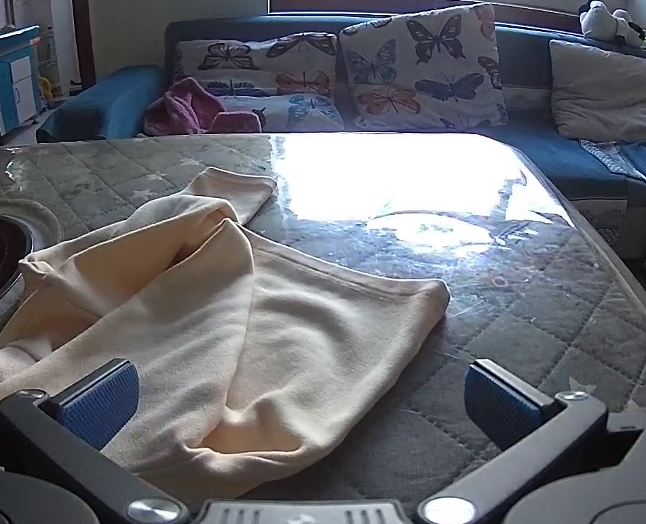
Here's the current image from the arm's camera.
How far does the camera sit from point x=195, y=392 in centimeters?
22.1
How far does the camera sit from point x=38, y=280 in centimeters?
29.4
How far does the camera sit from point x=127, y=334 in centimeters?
25.7
